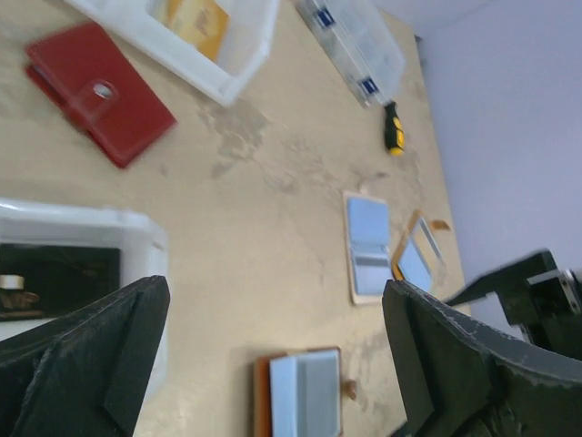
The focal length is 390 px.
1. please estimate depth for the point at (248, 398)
around 38.8 cm
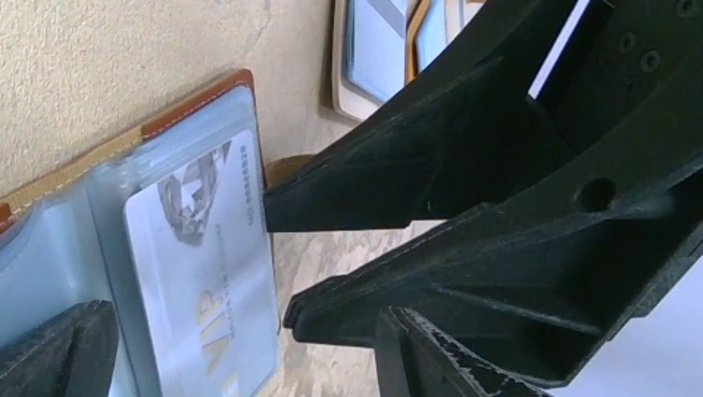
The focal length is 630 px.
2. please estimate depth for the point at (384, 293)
around 16.1 cm
